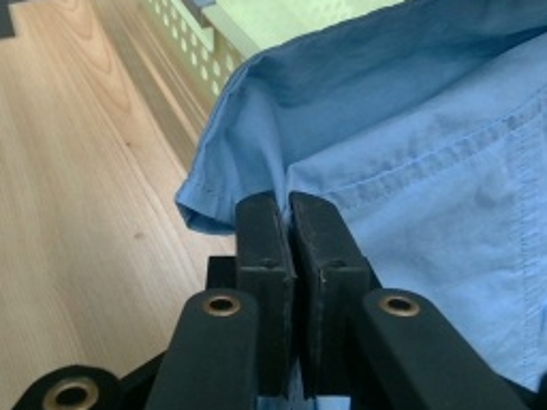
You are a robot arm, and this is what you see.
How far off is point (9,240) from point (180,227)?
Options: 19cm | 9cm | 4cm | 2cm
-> 9cm
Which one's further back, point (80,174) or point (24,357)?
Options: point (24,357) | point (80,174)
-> point (80,174)
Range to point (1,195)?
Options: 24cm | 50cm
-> 24cm
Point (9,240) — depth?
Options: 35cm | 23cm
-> 23cm
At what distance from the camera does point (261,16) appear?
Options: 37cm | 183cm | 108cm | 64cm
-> 37cm
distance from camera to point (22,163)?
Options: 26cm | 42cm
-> 26cm
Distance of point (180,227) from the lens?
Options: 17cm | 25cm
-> 25cm
